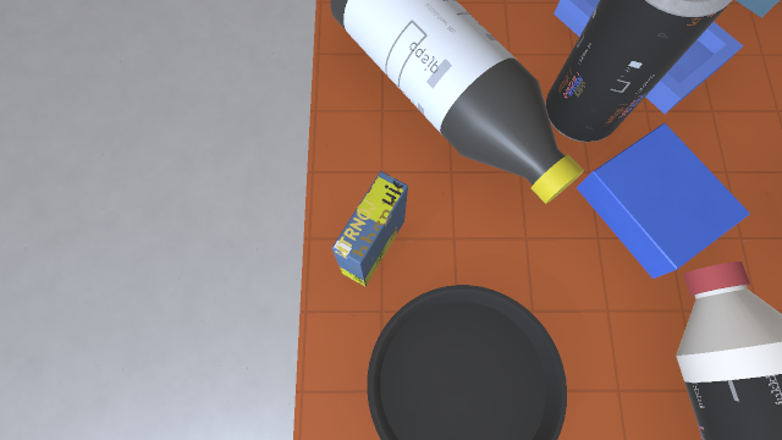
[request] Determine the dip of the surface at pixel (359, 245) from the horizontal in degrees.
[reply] 0 deg
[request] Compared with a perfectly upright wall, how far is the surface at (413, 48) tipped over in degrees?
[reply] 49 deg
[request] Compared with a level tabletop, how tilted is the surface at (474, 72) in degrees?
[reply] 13 deg
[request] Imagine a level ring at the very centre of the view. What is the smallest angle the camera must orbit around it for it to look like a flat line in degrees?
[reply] 72 deg
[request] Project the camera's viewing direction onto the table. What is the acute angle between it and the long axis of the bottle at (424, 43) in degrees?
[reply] 40 deg
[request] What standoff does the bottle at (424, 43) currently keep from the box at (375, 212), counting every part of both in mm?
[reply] 51 millimetres
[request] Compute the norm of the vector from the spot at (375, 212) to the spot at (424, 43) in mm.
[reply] 113 millimetres
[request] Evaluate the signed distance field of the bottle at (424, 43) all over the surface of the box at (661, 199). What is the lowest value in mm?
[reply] 9 millimetres
